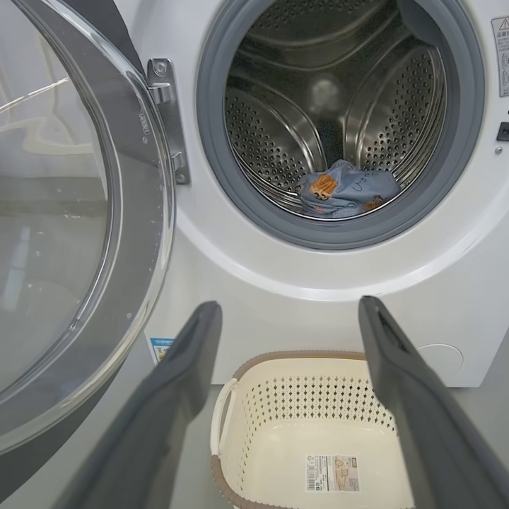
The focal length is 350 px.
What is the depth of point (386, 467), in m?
0.509
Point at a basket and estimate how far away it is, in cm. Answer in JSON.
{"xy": [305, 446], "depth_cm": 53.5}
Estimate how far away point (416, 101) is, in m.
0.710
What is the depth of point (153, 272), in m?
0.278
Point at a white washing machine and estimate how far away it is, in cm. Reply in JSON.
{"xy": [295, 69], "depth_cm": 66.7}
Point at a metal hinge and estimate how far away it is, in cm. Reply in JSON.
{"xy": [160, 71], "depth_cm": 37.0}
